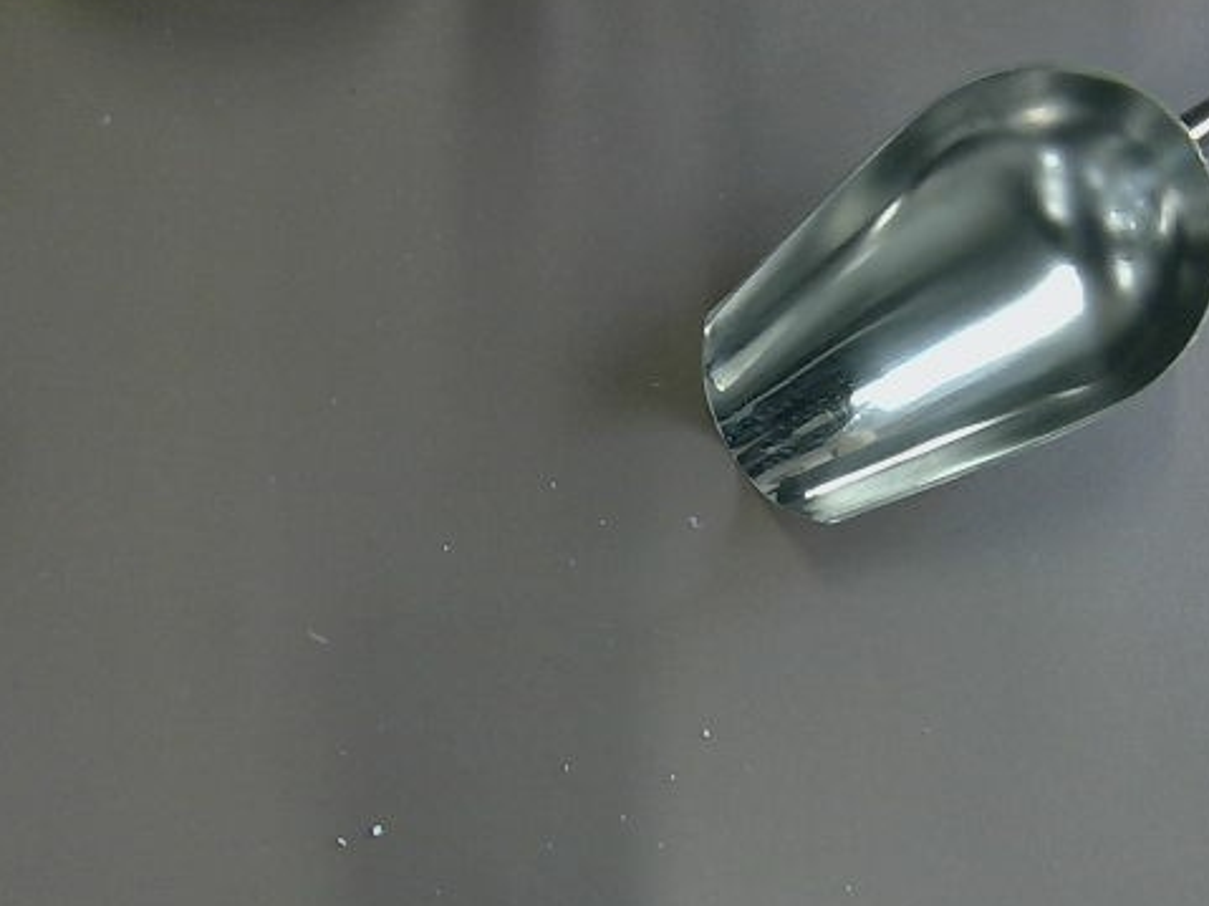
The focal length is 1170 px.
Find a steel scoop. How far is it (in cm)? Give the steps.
Pixel: (967, 294)
Edge pixels: (1057, 70), (1195, 328)
Span in pixels = sqrt((1195 - 1057)^2 + (328 - 70)^2) = 293 px
Actual span ≈ 7.8 cm
Distance = focal length * actual span / span in pixels = 1170 * 7.8 / 293 = 31.1 cm
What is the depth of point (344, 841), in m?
0.347
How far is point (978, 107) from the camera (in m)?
0.314
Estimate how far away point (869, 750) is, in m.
0.342
